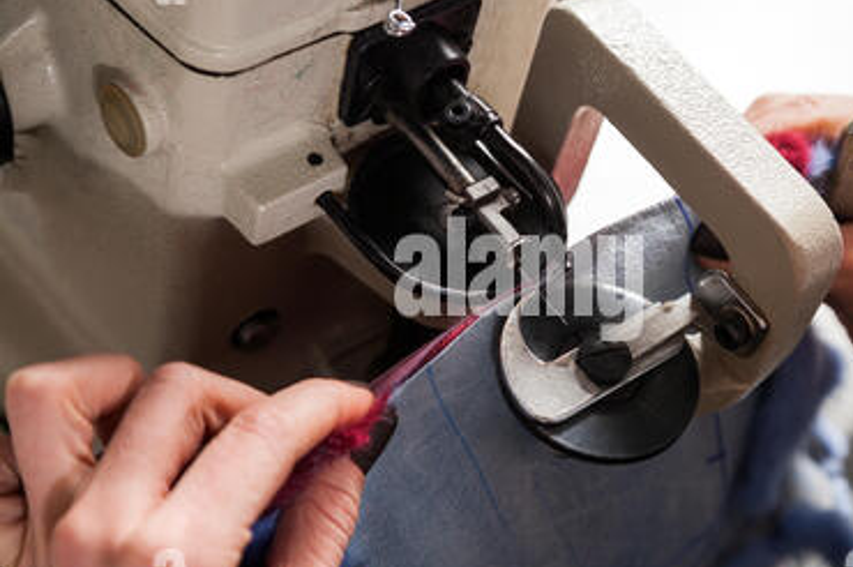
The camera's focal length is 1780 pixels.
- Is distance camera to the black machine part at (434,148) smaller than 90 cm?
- Yep
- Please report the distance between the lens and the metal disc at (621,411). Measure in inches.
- From where the picture was taken, the metal disc at (621,411) is about 22.0 in away.
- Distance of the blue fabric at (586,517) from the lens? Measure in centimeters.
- The blue fabric at (586,517) lies at roughly 61.4 cm from the camera.
